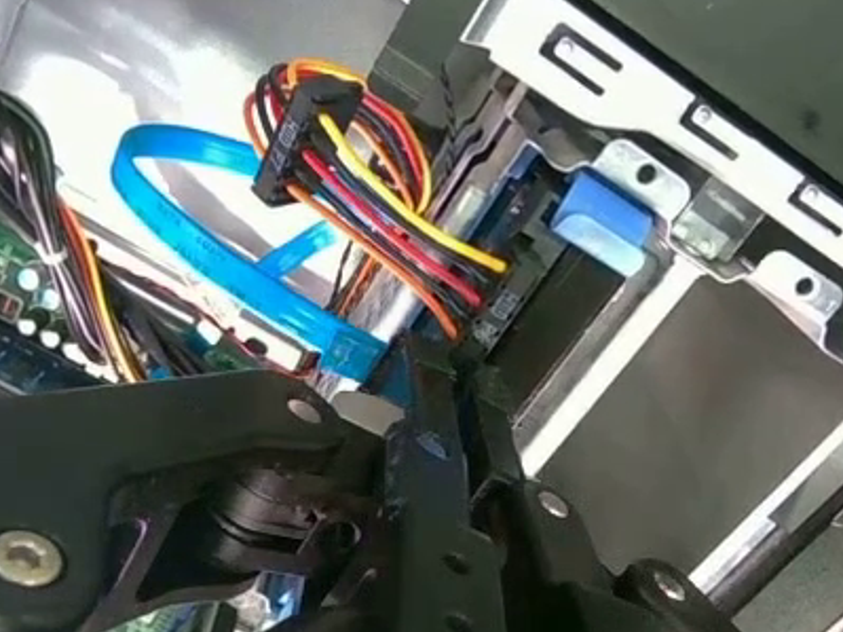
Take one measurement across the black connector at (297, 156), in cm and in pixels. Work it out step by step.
True size ≈ 2.5 cm
Edges: (272, 206), (336, 80)
Apparent size = √((336 - 272)² + (206 - 80)²) = 141 px
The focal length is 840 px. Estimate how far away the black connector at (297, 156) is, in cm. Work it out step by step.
Depth = focal length × true size / apparent size = 840 × 2.5 / 141 = 14.9 cm
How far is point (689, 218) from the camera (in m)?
0.149
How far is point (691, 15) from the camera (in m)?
0.116
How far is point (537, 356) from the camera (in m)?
0.163
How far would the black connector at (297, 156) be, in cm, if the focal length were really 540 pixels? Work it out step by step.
Depth = focal length × true size / apparent size = 540 × 2.5 / 141 = 9.6 cm
